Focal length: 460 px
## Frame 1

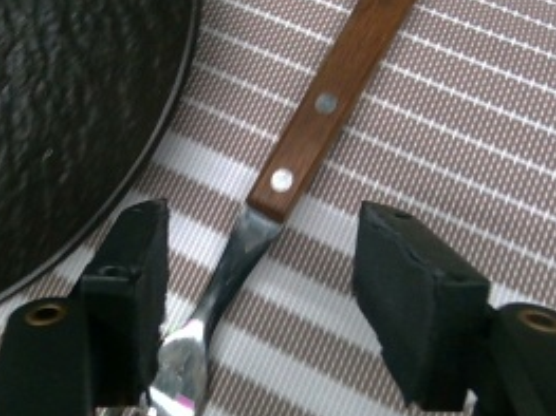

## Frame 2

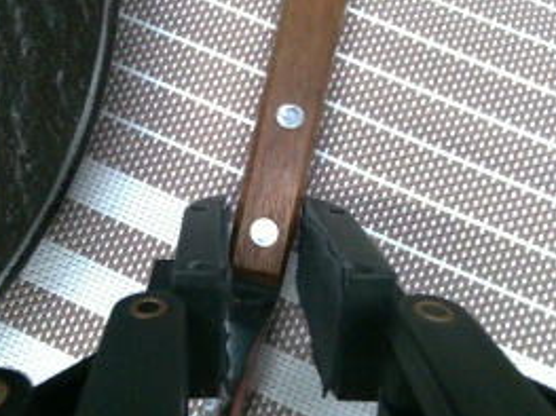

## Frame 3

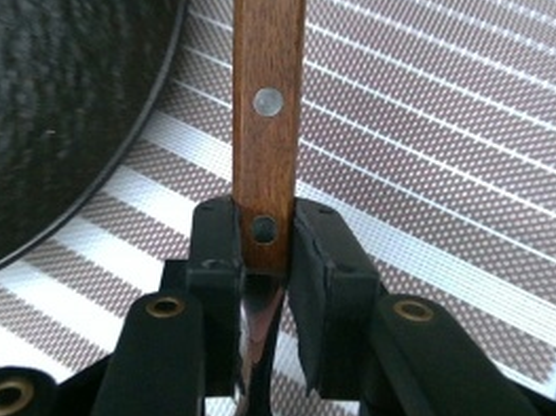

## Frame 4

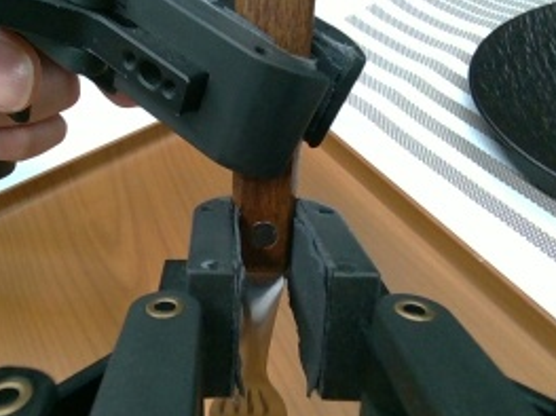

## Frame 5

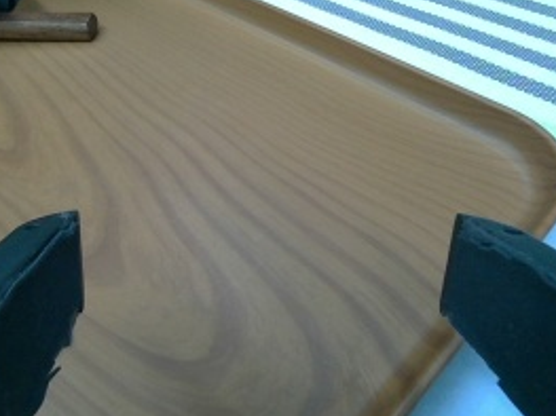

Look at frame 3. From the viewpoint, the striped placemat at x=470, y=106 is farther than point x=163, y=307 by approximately 8.8 cm.
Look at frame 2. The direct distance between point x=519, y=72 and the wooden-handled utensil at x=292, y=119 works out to 6.8 cm.
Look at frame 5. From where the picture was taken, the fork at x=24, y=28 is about 22.8 cm away.
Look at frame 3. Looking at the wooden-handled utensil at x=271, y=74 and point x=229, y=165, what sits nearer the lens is the wooden-handled utensil at x=271, y=74.
